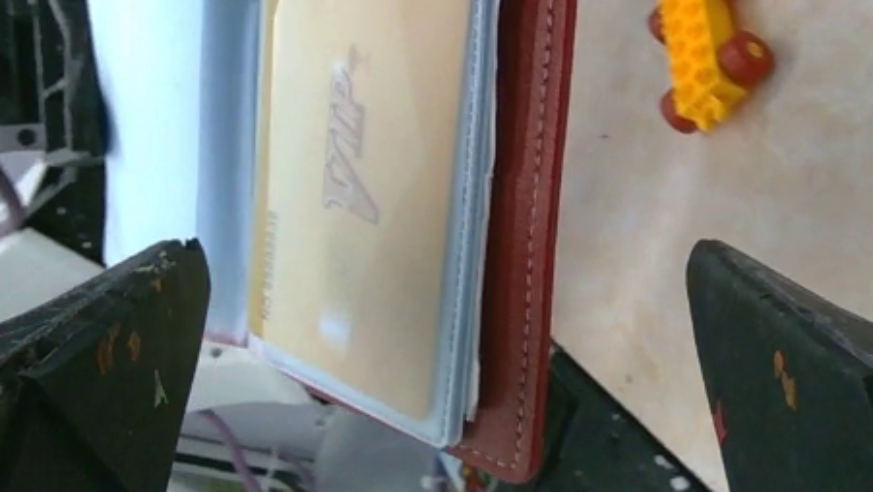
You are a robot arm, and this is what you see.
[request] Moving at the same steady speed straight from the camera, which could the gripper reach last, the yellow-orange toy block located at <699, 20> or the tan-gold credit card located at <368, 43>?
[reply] The yellow-orange toy block
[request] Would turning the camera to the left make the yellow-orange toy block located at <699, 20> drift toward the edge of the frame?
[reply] Yes
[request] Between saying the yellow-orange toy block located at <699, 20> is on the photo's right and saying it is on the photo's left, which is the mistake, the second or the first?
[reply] The second
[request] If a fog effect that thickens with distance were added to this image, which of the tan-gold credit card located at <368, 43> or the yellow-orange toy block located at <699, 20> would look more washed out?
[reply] The yellow-orange toy block
